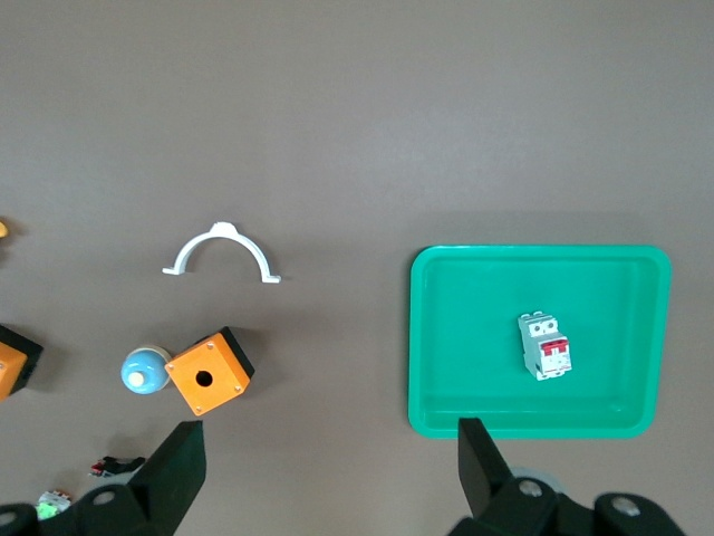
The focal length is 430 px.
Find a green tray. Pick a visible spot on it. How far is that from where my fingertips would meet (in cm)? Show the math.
Where the fingertips would meet: at (331, 427), depth ~ 16.4 cm
Green tray: at (606, 293), depth ~ 57.6 cm
Ahead = object depth - fingertip depth = 57.6 - 16.4 = 41.2 cm
Right of the fingertips ~ 34.2 cm
Down from the fingertips ~ -2.8 cm
Total distance = sqrt(ahead**2 + right**2 + down**2) = sqrt(41.2**2 + 34.2**2 + (-2.8)**2) = 53.6 cm
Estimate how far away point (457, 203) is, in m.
0.56
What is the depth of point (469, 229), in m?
0.56
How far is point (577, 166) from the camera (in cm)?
54.9
